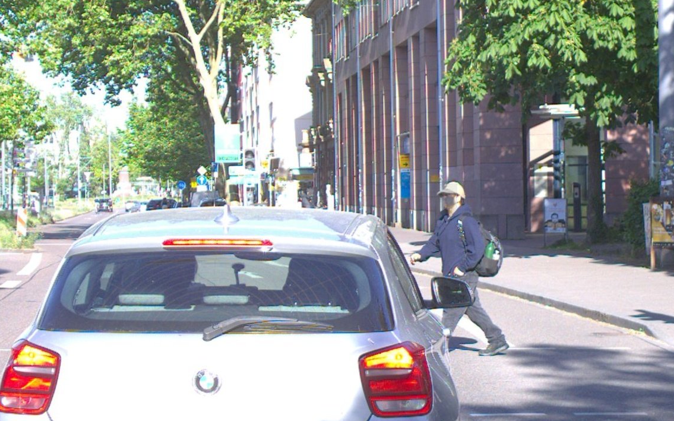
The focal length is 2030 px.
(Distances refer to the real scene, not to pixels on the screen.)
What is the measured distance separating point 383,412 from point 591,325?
55.4 feet

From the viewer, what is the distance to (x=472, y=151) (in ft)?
222

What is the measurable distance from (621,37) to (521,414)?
24.3 m

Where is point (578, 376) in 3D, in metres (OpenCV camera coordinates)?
(2.01, 1.37, 16.93)

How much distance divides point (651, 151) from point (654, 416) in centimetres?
4691

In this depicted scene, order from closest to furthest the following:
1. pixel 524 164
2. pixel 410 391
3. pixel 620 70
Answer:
pixel 410 391
pixel 620 70
pixel 524 164

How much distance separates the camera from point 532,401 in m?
14.8

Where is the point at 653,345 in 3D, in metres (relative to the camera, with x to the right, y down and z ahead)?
(3.15, 1.33, 20.27)

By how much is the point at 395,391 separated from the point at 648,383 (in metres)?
9.60

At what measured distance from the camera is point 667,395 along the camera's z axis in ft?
50.1

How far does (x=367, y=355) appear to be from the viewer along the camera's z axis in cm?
700

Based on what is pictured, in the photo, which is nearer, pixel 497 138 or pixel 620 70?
pixel 620 70

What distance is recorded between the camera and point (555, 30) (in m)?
37.7

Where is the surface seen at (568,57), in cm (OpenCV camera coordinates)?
(439, -288, 3860)

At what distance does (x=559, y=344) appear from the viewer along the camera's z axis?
2037cm

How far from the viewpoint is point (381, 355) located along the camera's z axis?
7.04 m

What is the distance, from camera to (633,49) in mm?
38605

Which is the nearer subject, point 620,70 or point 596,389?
point 596,389

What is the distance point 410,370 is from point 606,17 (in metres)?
30.6

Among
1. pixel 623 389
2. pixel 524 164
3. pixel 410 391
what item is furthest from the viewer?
pixel 524 164

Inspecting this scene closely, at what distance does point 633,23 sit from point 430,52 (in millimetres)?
39516

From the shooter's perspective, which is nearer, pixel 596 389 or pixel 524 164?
pixel 596 389

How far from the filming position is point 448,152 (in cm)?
7313
